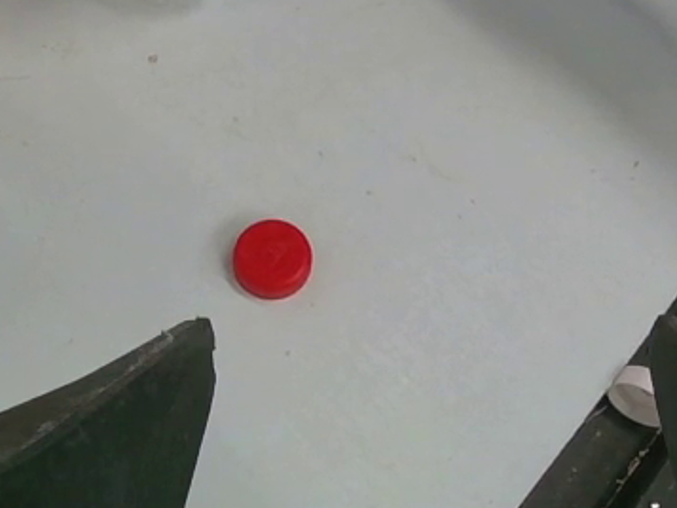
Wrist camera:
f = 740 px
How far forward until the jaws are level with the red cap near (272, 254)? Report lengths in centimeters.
10.7 cm.
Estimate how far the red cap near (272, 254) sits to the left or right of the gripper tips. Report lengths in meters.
Left by 0.066 m.
